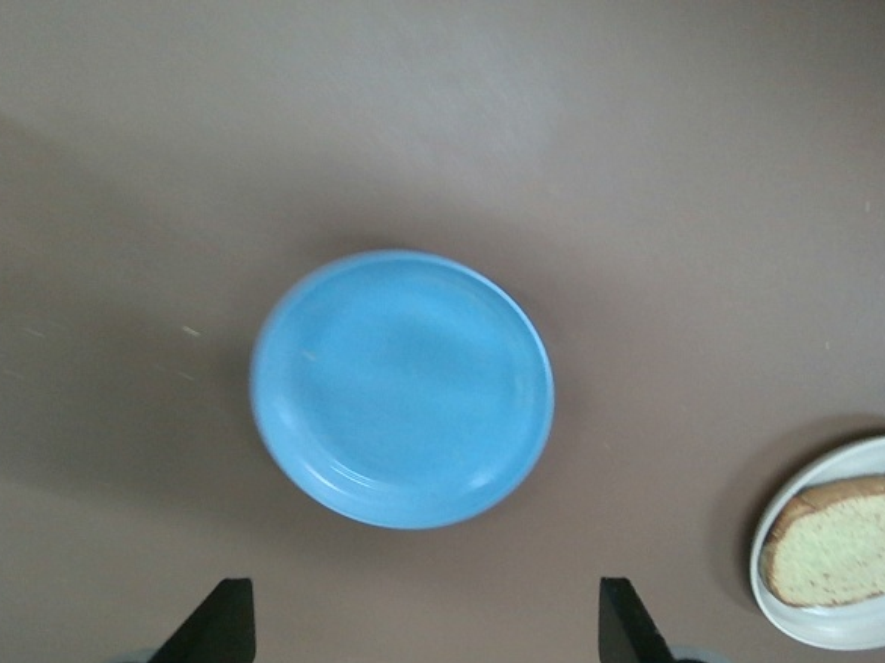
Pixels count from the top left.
how much to nudge the hand left or right for the blue plate at (x=402, y=391)
Report lengths in cm.
left: 3.5 cm

How far should I advance the hand so its fingertips are level with the blue plate at (x=402, y=391) in cm?
25.6 cm

68 cm forward along the gripper axis — would that still leave it short of the bread slice at (x=855, y=539)?
no

You're trying to reach the bread slice at (x=855, y=539). Move left or right?
right

How far vertically does the blue plate at (x=402, y=391) sit from the gripper's forward line, in the gripper's own frame in cm?
up: 2.4 cm

